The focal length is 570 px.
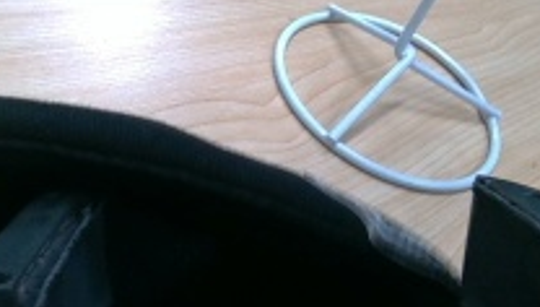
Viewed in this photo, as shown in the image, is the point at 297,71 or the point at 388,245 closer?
the point at 388,245

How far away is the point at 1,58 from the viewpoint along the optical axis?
24.1cm

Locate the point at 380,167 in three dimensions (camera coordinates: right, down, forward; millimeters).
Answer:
(52, 7, 275)

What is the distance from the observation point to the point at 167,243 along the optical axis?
103 millimetres

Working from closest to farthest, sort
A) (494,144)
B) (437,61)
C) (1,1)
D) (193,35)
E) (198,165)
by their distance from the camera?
(198,165)
(1,1)
(193,35)
(494,144)
(437,61)

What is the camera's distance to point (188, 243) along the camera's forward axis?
106mm

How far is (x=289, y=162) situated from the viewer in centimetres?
26.2

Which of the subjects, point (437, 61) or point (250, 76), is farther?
point (437, 61)

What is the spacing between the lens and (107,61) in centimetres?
26.4

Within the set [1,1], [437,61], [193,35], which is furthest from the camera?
[437,61]

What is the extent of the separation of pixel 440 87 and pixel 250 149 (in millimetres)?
150

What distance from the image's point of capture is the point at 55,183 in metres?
0.085

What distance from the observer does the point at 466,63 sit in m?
0.381

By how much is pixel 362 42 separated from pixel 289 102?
0.294 feet

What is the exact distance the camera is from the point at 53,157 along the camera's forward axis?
8.0 centimetres

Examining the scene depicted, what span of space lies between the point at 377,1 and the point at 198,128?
0.195 meters

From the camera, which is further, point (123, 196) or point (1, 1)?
point (1, 1)

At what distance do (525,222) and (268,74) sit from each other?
224mm

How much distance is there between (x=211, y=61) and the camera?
0.291 m

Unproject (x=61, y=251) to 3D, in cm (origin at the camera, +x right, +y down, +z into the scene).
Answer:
(-2.8, 1.3, 7.3)

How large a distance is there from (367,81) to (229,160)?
0.826 ft

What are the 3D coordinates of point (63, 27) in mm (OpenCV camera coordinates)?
(-100, -61, 268)

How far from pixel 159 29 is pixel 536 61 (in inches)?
10.80
